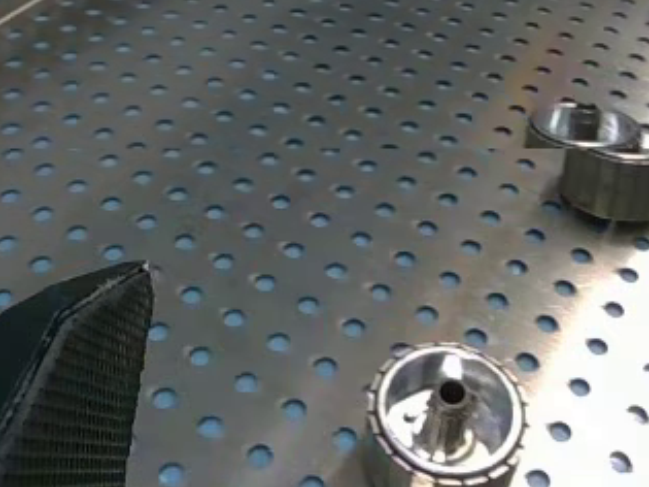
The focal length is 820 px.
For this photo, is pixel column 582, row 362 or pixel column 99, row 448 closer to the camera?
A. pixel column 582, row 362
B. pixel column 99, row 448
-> B. pixel column 99, row 448
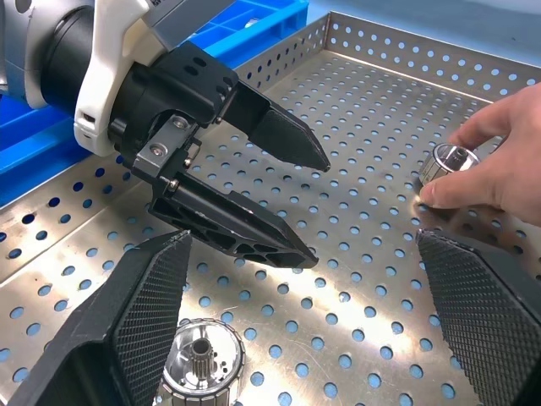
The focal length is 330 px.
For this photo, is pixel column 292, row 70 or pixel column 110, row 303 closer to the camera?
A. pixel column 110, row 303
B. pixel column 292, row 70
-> A. pixel column 110, row 303
